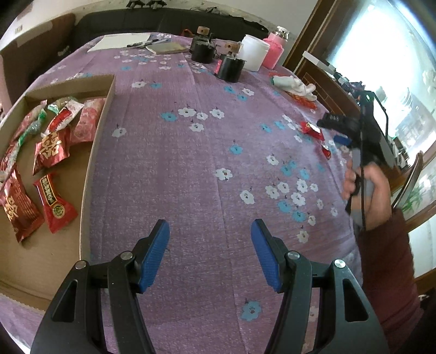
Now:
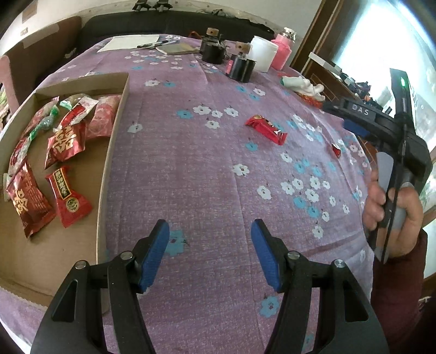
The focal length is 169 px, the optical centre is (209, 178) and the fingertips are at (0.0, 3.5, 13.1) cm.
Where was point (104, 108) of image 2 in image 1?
[89, 112]
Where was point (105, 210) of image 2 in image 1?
[88, 215]
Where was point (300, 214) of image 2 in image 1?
[285, 218]
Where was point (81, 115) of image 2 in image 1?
[67, 119]
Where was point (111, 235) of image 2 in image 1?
[95, 240]
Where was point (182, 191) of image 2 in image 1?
[163, 196]
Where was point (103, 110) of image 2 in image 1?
[87, 115]
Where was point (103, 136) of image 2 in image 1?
[87, 141]
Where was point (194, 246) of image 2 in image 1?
[174, 252]
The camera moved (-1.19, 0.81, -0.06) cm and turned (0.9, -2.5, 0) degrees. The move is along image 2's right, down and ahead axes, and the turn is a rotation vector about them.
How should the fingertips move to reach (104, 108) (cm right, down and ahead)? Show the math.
In image 1: (89, 112)
Lens distortion: too large to triangulate
Estimated depth ≈ 17.1 cm
Right of the camera ≈ -13.5 cm
Down from the camera ≈ -9.0 cm
Offset = (right, down, depth) - fingertips = (-13.5, -9.0, 17.1) - (0.0, 3.5, 13.1) = (-13.5, -12.5, 4.0) cm
Would the fingertips close on that exact spot? no
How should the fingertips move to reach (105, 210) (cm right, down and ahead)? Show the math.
In image 1: (88, 215)
Lens distortion: too large to triangulate
Estimated depth ≈ 12.6 cm
Right of the camera ≈ -9.2 cm
Down from the camera ≈ 2.8 cm
Offset = (right, down, depth) - fingertips = (-9.2, 2.8, 12.6) - (0.0, 3.5, 13.1) = (-9.2, -0.7, -0.5) cm
Would the fingertips close on that exact spot? no
